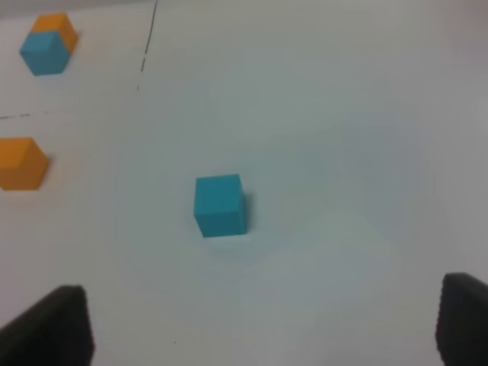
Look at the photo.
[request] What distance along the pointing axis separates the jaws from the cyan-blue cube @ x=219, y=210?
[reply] Something like 25.1 centimeters.
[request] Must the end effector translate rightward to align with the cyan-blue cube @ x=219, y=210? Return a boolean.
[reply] False
